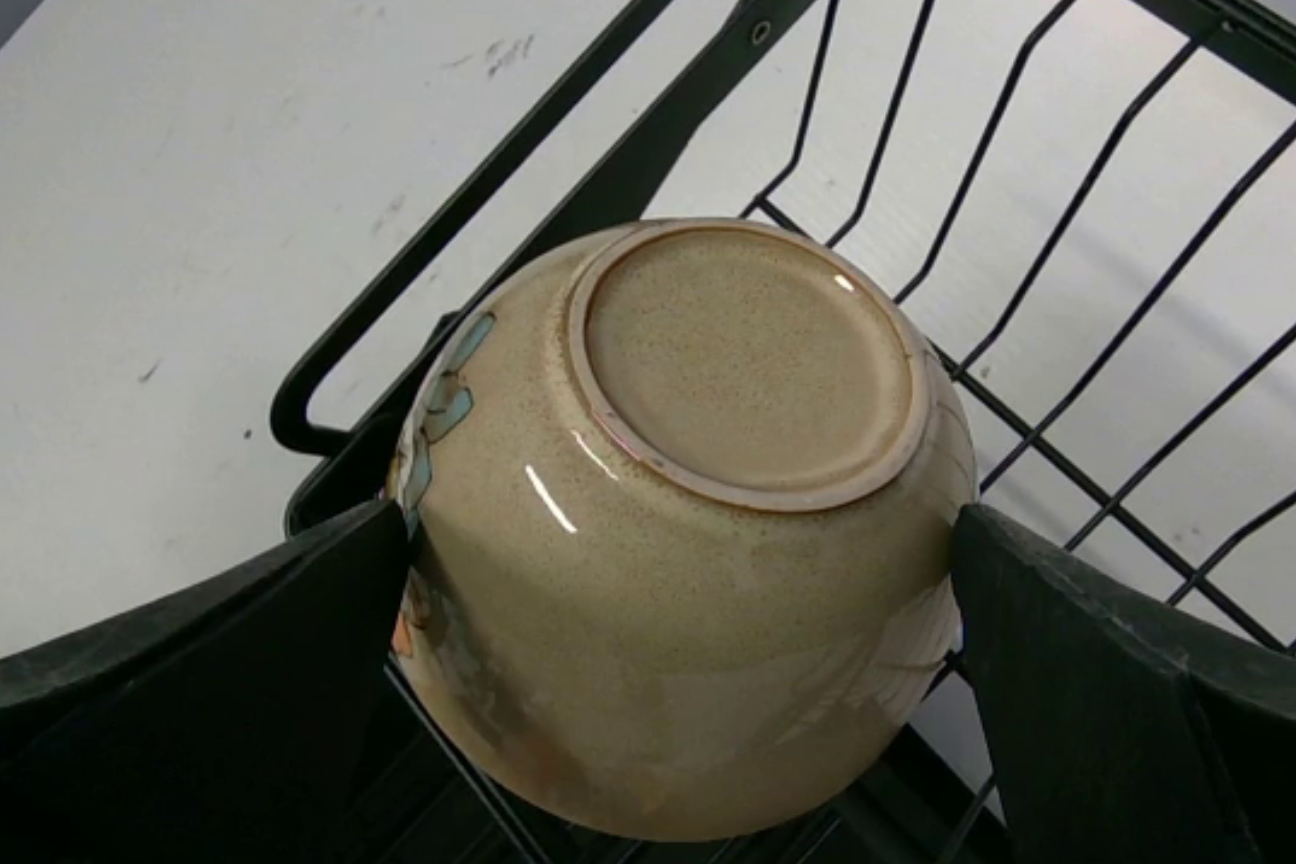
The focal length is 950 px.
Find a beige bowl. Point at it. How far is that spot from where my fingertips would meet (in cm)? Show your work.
Where the fingertips would meet: pixel (673, 523), depth ≈ 14.9 cm
Beige bowl: pixel (713, 532), depth ≈ 13.0 cm
Forward = object depth - fingertip depth = 13.0 - 14.9 = -1.9 cm
Right of the fingertips ≈ 0.6 cm
Down from the fingertips ≈ -0.1 cm
Distance = √(forward² + right² + down²) = √((-1.9)² + 0.6² + (-0.1)²) = 2.0 cm
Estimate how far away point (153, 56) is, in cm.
46.7
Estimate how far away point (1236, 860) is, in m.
0.066
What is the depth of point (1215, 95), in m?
0.327
